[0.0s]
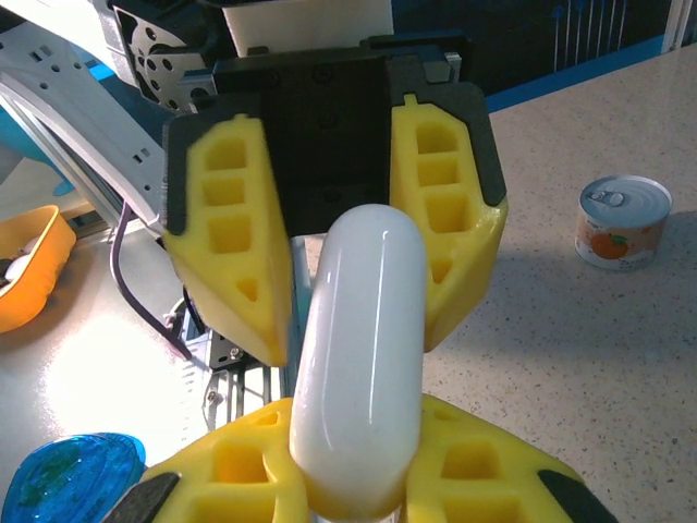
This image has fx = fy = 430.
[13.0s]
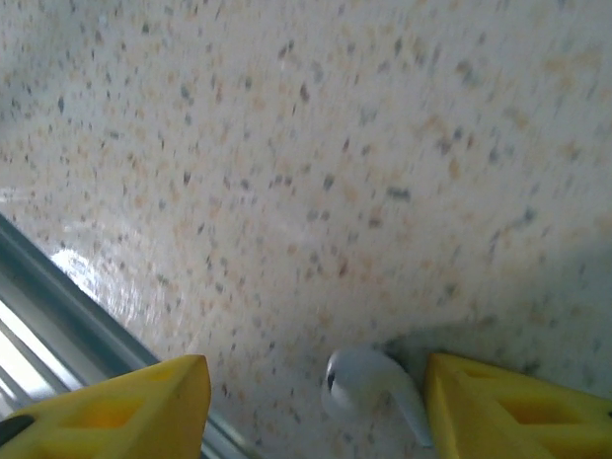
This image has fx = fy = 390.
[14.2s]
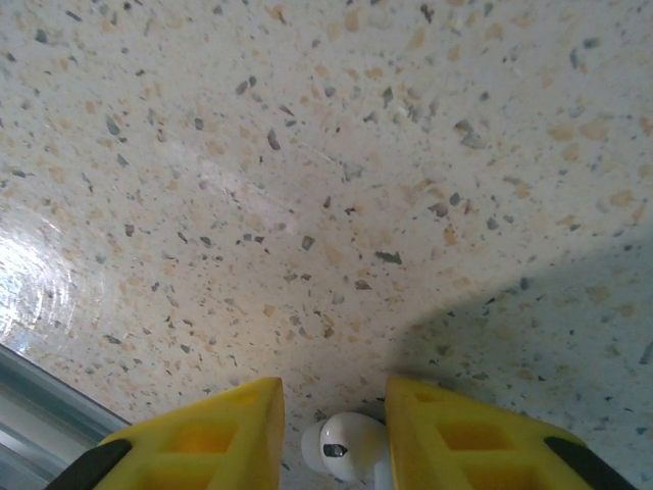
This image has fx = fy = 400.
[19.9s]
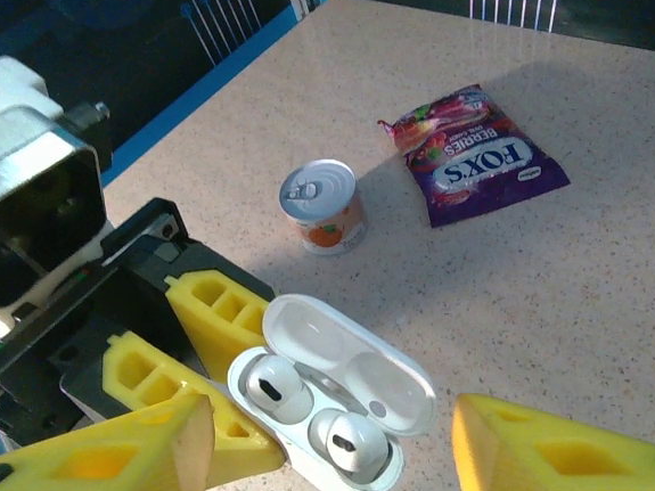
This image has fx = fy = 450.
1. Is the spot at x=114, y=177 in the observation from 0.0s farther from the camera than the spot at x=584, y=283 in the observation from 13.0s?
yes
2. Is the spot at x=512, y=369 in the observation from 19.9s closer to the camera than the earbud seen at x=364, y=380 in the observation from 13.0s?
no
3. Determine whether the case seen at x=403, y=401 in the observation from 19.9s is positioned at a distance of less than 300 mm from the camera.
yes
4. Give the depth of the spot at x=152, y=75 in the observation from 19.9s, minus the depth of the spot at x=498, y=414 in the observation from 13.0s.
616 mm
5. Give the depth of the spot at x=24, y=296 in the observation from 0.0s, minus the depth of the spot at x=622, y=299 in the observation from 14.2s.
555 mm
